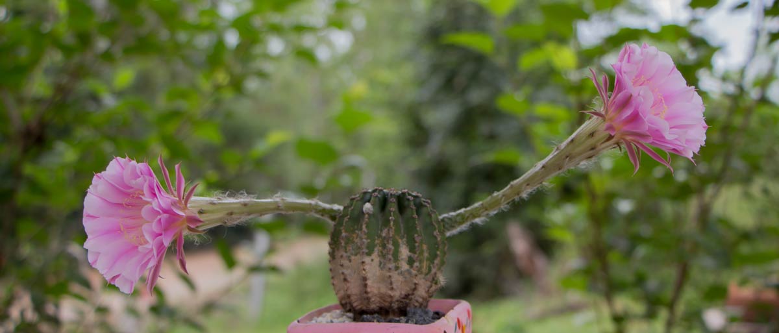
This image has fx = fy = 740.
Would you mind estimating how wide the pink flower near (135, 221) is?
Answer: 82 mm
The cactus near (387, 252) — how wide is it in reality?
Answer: 84 mm
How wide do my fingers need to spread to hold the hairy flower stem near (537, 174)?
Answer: 13 mm
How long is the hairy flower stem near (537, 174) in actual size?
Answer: 133 mm
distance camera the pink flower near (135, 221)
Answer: 489 mm
